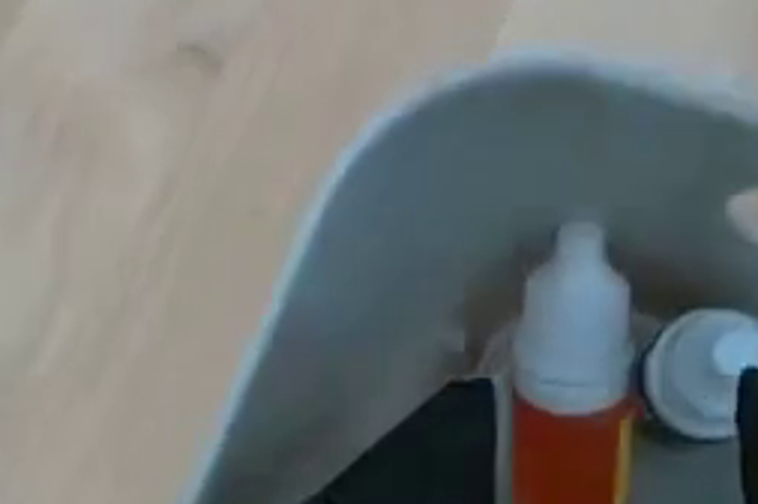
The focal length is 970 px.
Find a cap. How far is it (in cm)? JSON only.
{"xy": [714, 343], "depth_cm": 14.7}
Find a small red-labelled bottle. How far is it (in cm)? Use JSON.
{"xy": [576, 319], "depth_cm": 13.4}
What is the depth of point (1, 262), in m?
0.18
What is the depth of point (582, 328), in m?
0.13
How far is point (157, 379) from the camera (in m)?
0.18
